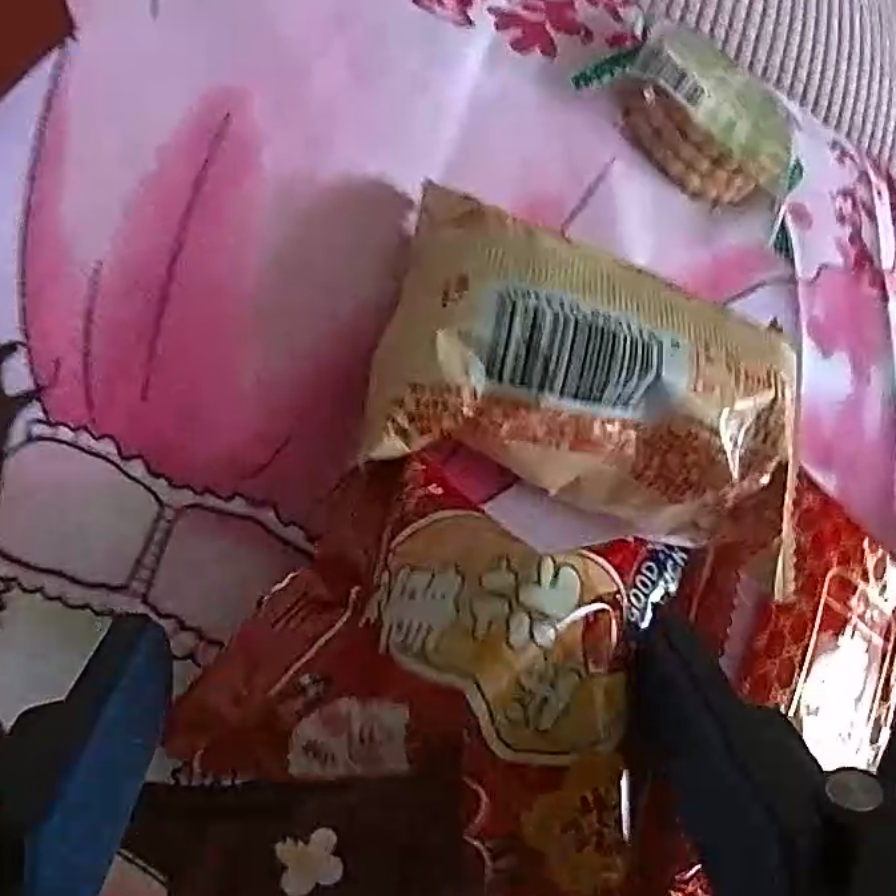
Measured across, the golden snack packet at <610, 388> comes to 4.6 cm.
